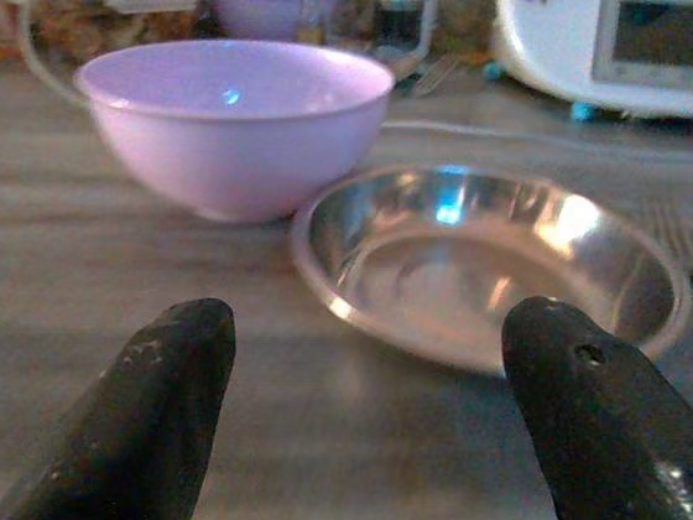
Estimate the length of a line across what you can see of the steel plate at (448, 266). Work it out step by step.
Actual span ≈ 14.7 cm
Edge pixels: (289, 254), (689, 286)
Apparent span = sqrt((689 - 289)^2 + (286 - 254)^2) = 401 px
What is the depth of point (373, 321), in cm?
15.6
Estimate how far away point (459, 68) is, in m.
0.57
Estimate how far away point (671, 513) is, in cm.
5.5
